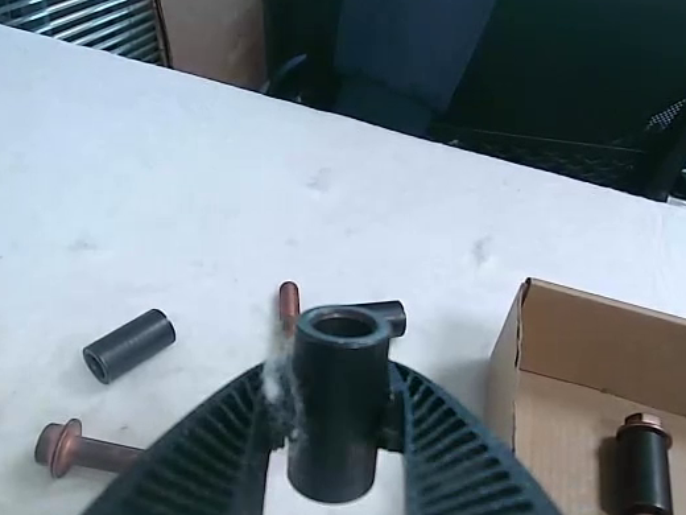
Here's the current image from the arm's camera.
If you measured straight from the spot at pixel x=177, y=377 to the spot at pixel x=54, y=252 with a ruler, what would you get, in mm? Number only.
109
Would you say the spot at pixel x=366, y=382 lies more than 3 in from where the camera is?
Yes.
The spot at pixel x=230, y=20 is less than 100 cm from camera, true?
No.
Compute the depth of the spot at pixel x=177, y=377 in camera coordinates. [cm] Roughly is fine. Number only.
26
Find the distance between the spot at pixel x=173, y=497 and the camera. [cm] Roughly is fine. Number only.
9
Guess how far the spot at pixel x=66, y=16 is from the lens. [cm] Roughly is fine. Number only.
114
